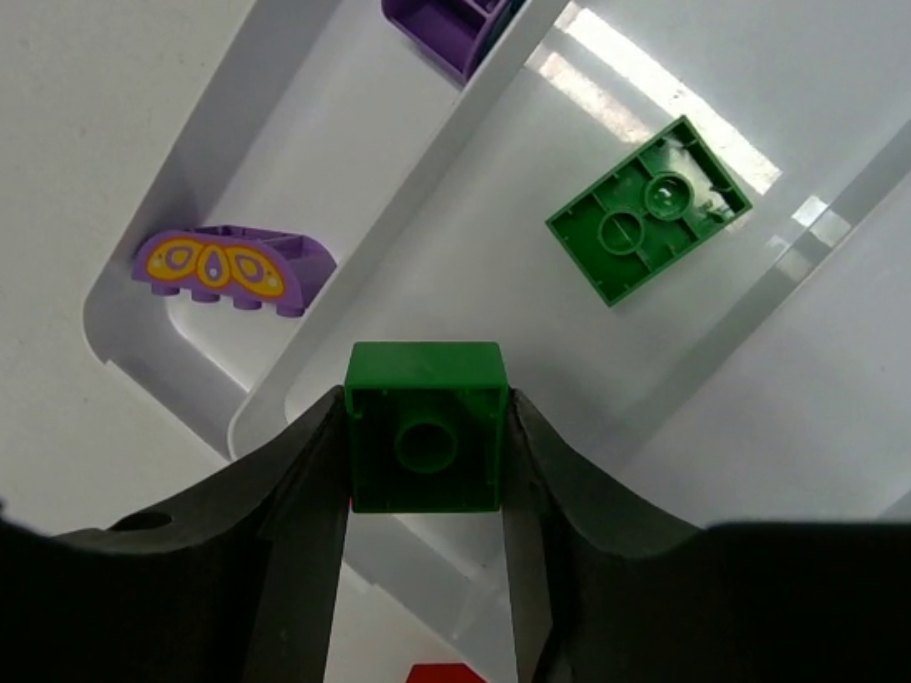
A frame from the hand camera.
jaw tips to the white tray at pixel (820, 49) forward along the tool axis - 3.9 in
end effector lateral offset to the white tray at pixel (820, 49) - right by 4.3 in
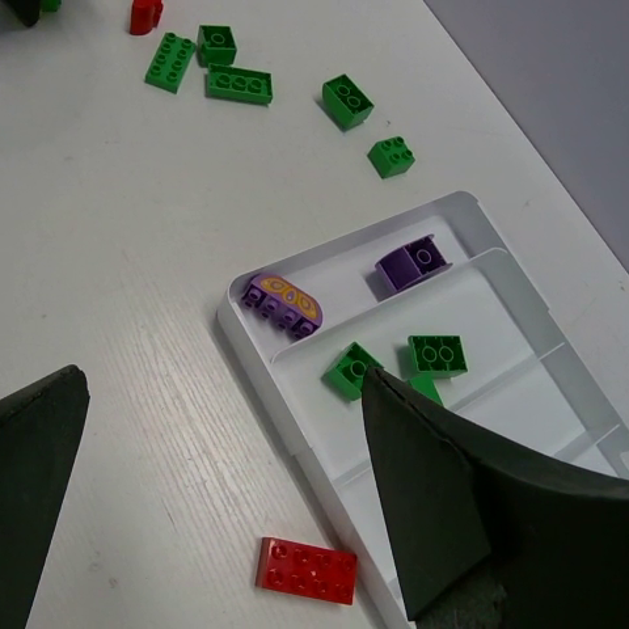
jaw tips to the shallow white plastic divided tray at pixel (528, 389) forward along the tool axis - 6.4 in
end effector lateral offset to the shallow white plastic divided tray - right by 10.2 in
